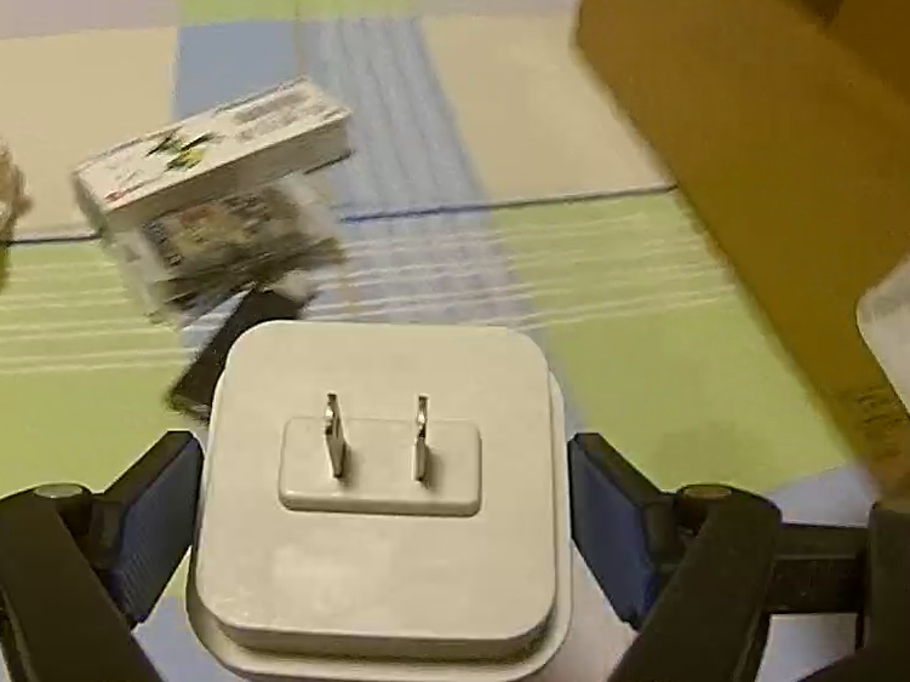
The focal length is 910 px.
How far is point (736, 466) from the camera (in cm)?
32.5
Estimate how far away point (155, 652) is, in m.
0.250
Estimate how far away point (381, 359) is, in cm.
14.7
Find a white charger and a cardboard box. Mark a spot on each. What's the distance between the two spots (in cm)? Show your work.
White charger: at (385, 492), depth ≈ 12.9 cm
Cardboard box: at (843, 82), depth ≈ 30.6 cm
Difference in the image plane ≈ 19.5 cm
Depth difference = 30.6 - 12.9 = 17.7 cm
Straight-line distance = √(difference in the image plane² + depth difference²) = √(19.5² + 17.7²) = 26.3 cm
